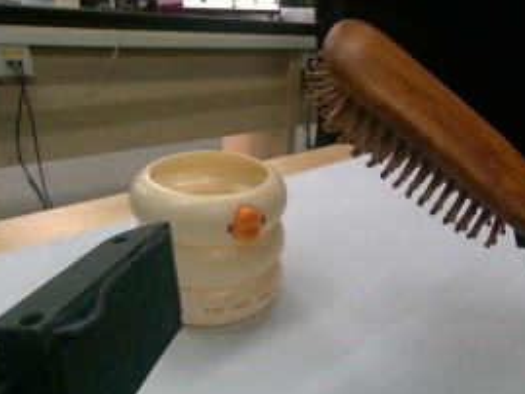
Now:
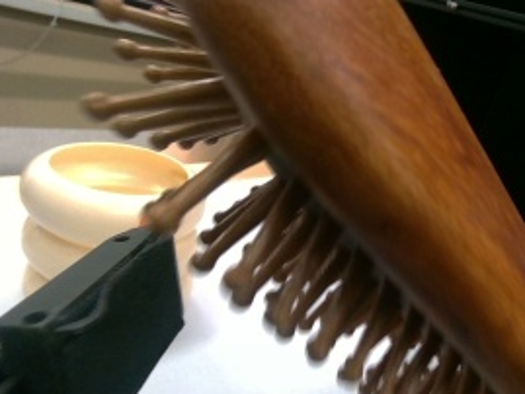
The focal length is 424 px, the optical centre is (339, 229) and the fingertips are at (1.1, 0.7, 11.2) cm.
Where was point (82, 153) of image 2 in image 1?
[174, 163]
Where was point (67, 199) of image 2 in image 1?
[169, 207]
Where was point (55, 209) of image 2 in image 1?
[161, 217]
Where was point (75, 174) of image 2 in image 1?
[171, 183]
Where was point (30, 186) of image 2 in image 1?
[137, 199]
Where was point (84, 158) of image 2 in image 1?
[176, 169]
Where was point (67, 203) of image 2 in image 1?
[169, 210]
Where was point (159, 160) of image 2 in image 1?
[238, 161]
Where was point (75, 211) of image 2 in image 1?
[177, 216]
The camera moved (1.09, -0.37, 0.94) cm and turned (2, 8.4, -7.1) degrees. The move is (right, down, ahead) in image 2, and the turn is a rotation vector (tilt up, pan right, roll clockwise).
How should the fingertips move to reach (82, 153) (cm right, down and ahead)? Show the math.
In image 1: (174, 163)
Lens distortion: small
Corrected for the turn = (174, 163) rotated by (-2, -8.4, 7.1) degrees = (108, 149)
Shift in x = 108 - 82 = 26 px
Pixels from centre = 108 - 339 = -231 px
Depth = (focal length * move right - pixels from centre * move ahead) / shift = (424 * 1.09 - (-231) * 0.94) / 26 = (462.16 - (-217.14)) / 26 = 679.3 / 26 = 26.1 cm
Right of the camera = (x - centre x) * depth / focal length = (82 - 339) * 26.1 / 424 = -15.8 cm
Down from the camera = (y - centre y) * depth / focal length = (153 - 229) * 26.1 / 424 = -4.7 cm
Offset = (right, down, depth) - fingertips = (-15.8, -4.7, 26.1) - (1.1, 0.7, 11.2) = (-16.9, -5.4, 14.9) cm
Would the fingertips close on that exact spot? no
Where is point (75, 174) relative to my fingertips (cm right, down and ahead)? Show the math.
In image 1: (171, 183)
Lens distortion: small, but the parallax is too slight for a reliable depth
Estimated depth ~ 26.1 cm
Right of the camera = (x - centre x) * depth / focal length = (75 - 339) * 26.1 / 424 = -16.3 cm
Down from the camera = (y - centre y) * depth / focal length = (174 - 229) * 26.1 / 424 = -3.4 cm
Offset = (right, down, depth) - fingertips = (-16.3, -3.4, 26.1) - (1.1, 0.7, 11.2) = (-17.4, -4.1, 14.9) cm
Would the fingertips close on that exact spot? no
